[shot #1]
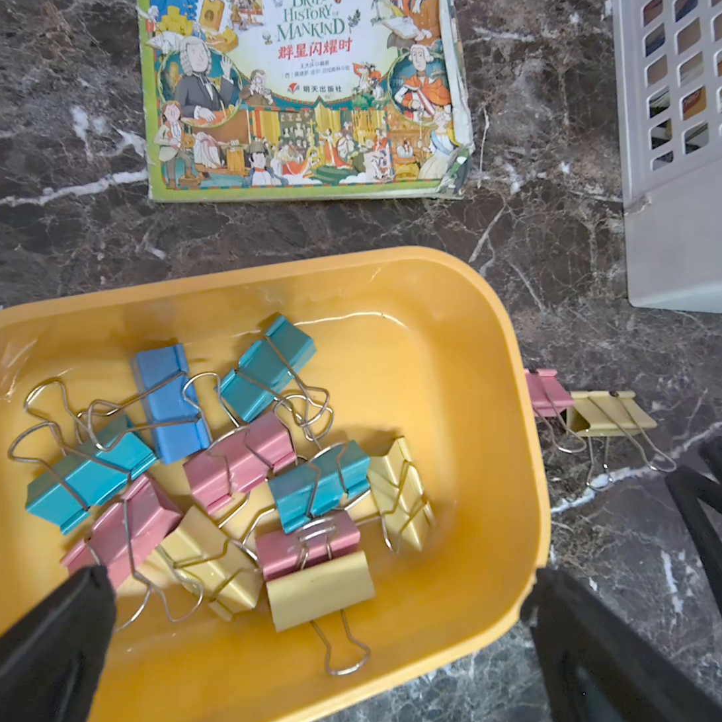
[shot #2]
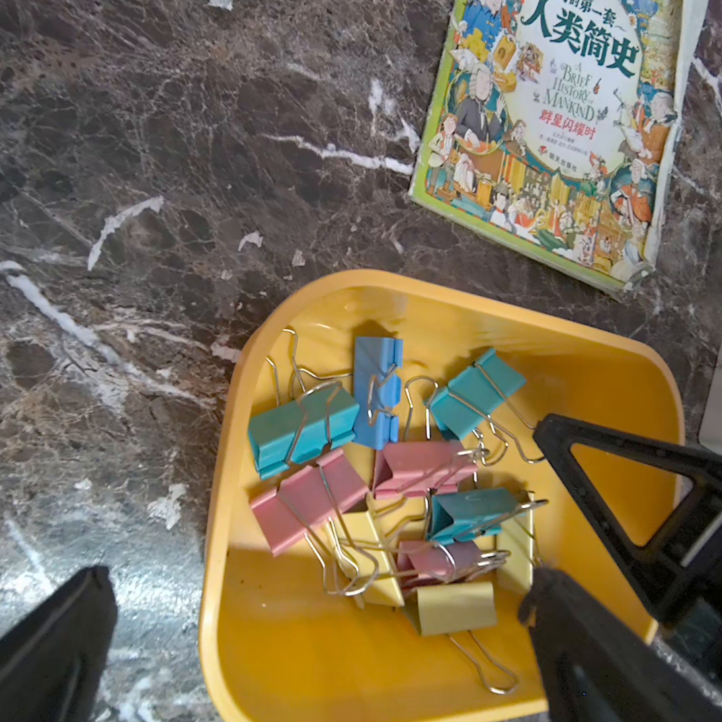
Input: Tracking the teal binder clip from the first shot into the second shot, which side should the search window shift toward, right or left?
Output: Right.
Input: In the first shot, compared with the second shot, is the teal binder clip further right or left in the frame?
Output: Left.
